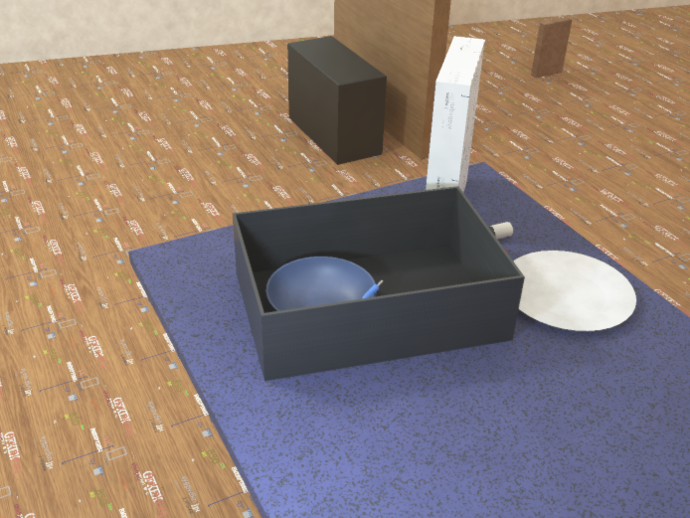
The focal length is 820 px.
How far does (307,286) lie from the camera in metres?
1.307

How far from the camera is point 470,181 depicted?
161.9 cm

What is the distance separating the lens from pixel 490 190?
1.593 meters

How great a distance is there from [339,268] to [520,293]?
295mm

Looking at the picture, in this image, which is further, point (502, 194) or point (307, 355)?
point (502, 194)

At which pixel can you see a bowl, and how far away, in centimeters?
(316, 282), 131.2 centimeters

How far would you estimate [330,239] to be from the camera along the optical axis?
4.447ft

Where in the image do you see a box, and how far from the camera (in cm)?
[454,114], 132.3 cm

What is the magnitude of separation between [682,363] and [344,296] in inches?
20.25

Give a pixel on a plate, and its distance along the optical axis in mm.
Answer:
(574, 291), 1329 mm

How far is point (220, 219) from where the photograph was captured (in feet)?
9.600

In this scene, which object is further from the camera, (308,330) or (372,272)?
(372,272)

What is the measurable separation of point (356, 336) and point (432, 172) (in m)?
0.380

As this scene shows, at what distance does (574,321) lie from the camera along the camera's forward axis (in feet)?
4.122

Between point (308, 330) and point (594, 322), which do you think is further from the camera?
point (594, 322)

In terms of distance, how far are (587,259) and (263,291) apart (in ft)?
1.798

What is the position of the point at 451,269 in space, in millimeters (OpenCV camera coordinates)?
(180, 18, 1372)

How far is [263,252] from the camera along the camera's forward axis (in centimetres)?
133.6

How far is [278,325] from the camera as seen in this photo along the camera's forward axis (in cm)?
109.7

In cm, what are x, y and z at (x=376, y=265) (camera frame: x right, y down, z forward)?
(5.3, 1.2, 137.6)
